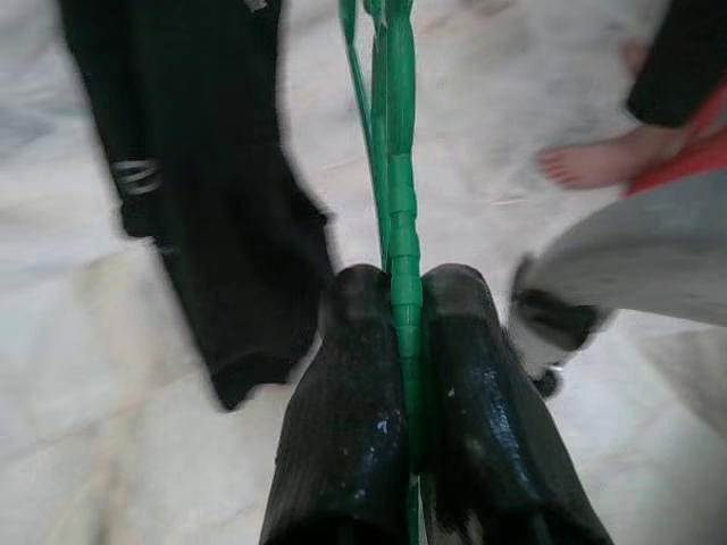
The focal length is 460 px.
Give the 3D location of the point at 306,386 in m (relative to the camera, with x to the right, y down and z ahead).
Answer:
(-0.008, 0.016, 0.065)

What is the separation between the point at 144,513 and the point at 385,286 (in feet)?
2.556

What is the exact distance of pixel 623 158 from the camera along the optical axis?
82.9cm

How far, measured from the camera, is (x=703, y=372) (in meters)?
0.837

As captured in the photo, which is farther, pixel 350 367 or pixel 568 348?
pixel 568 348

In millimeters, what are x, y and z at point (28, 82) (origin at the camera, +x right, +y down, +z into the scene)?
(-606, -351, 819)

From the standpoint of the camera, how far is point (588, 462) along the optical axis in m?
0.771

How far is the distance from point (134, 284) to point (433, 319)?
0.801m

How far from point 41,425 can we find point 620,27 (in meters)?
1.268

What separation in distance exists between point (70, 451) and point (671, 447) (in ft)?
3.268

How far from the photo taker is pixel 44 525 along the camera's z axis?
2.167ft

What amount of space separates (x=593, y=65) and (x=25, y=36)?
42.46 inches

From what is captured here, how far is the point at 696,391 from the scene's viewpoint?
83.1cm

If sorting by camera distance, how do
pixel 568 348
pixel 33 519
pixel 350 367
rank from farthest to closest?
pixel 33 519 → pixel 568 348 → pixel 350 367

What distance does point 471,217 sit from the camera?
826mm

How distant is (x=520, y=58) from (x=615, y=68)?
19.2cm

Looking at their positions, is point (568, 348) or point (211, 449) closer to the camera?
point (568, 348)

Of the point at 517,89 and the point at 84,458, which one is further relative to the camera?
the point at 517,89

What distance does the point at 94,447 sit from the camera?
688 millimetres

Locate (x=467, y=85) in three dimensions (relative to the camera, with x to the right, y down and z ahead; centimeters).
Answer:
(19.7, -36.7, 87.5)

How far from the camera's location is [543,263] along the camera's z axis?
0.346 m

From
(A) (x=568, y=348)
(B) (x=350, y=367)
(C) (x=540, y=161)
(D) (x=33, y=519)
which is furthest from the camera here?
(C) (x=540, y=161)

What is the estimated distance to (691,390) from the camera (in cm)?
83.2
